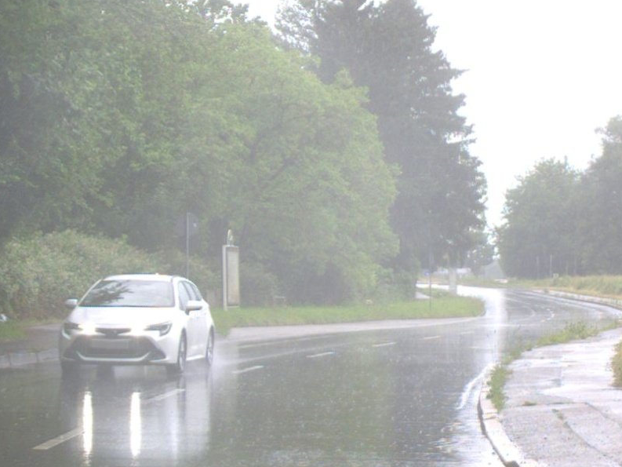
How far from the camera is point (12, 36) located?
131ft

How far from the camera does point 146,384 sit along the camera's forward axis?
38490mm

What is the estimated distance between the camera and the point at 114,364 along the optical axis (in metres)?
39.3

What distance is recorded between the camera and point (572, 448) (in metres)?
21.9

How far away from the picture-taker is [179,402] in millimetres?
38608

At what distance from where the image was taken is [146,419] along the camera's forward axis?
38.5m

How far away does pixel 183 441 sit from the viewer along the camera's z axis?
3884 centimetres

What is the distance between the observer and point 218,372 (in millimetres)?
38911
